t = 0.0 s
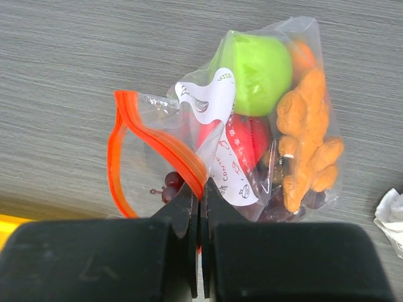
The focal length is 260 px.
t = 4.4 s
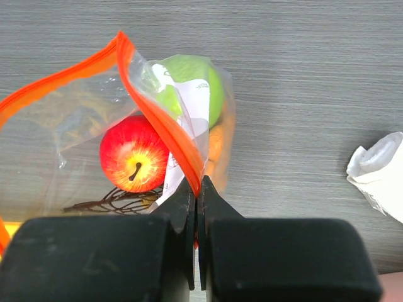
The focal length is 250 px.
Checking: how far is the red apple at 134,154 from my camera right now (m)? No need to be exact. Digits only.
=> 0.23
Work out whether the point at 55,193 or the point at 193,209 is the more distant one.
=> point at 55,193
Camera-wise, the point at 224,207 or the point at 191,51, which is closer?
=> point at 224,207
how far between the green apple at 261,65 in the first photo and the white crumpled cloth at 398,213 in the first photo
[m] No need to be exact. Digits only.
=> 0.24
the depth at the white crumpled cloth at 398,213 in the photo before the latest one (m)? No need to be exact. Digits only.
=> 0.29
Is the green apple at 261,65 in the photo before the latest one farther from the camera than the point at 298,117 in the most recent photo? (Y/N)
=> N
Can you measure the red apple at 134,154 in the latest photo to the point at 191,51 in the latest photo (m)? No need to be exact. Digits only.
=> 0.19
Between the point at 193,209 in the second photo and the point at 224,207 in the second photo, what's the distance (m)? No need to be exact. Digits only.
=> 0.01
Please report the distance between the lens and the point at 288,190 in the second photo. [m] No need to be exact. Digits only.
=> 0.34
